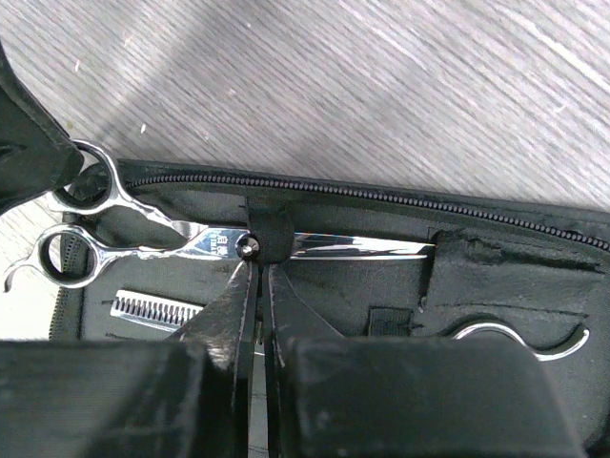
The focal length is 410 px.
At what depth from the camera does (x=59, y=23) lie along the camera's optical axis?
0.147 meters

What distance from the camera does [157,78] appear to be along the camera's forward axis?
0.486ft

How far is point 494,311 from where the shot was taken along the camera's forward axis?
15.1cm

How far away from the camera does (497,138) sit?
145 millimetres

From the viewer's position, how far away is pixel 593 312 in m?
0.150

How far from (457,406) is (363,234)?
11.8cm

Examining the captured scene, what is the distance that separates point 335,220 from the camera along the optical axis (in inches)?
5.88

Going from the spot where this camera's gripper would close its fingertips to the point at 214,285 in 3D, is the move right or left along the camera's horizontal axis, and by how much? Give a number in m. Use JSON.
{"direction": "left", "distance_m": 0.020}

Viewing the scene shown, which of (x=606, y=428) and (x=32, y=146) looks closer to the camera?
(x=32, y=146)

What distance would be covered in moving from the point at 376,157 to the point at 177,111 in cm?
7.5

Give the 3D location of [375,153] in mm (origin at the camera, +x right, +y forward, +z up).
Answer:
(24, 148, 27)

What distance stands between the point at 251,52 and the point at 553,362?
0.154 metres

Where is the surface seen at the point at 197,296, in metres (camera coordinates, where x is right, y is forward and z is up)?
(-0.042, 0.157, -0.026)

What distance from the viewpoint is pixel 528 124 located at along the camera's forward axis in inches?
5.65

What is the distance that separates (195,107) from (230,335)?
0.317 feet

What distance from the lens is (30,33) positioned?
0.148 m

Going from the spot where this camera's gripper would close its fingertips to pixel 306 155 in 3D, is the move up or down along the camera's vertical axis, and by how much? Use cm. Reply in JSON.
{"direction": "up", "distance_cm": 4.4}

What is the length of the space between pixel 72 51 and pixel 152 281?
0.093 meters

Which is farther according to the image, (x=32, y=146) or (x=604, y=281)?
(x=604, y=281)

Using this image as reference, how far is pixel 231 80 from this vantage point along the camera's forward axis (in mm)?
147

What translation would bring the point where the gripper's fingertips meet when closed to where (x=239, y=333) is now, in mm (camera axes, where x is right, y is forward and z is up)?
(2, -64, -4)

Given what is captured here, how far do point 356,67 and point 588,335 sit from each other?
0.124 meters

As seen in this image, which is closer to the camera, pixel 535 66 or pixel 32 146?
pixel 32 146

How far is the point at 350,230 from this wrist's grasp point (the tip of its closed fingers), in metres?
0.035

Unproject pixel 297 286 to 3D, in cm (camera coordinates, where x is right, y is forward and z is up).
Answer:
(-0.3, 15.3, -2.1)
